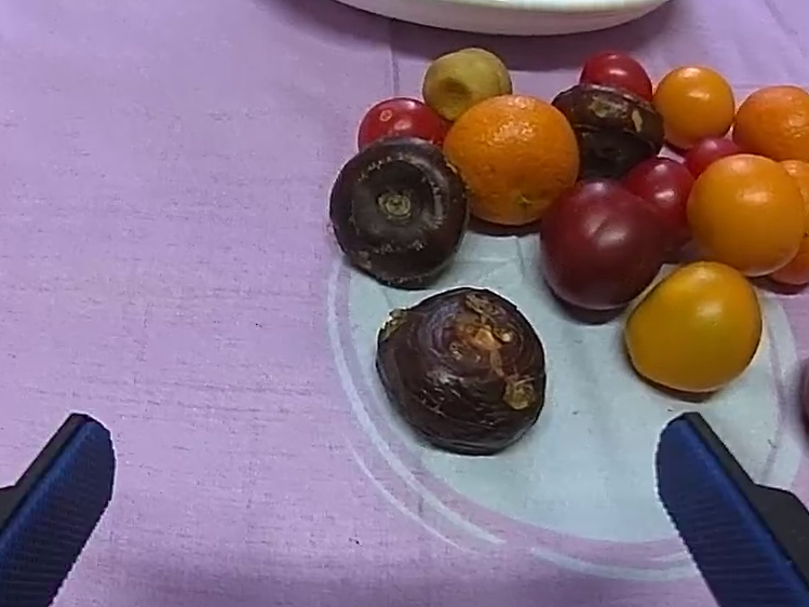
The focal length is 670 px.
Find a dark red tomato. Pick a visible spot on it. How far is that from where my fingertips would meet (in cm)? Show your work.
Where the fingertips would meet: pixel (382, 410), depth: about 13.1 cm
Dark red tomato: pixel (599, 240), depth: about 18.3 cm
Ahead = object depth - fingertip depth = 18.3 - 13.1 = 5.2 cm
Right of the fingertips: about 6.2 cm
Down from the fingertips: about -3.4 cm
Distance = sqrt(ahead^2 + right^2 + down^2) = sqrt(5.2^2 + 6.2^2 + (-3.4)^2) = 8.8 cm
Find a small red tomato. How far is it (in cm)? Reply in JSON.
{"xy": [611, 69], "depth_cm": 24.9}
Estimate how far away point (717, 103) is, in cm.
23.7
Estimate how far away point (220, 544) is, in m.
0.152
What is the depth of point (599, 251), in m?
0.182
